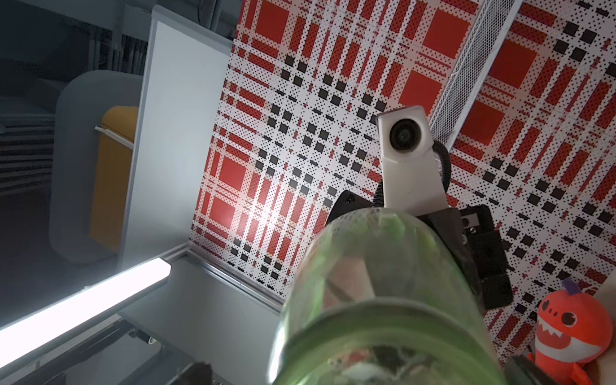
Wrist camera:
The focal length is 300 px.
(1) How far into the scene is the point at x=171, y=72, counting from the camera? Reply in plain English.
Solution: Looks like 91.0 centimetres.
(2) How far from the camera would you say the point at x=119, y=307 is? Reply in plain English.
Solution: The point at x=119, y=307 sits about 73.2 centimetres away.
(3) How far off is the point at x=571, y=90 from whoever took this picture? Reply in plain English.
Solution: Roughly 51.5 centimetres.
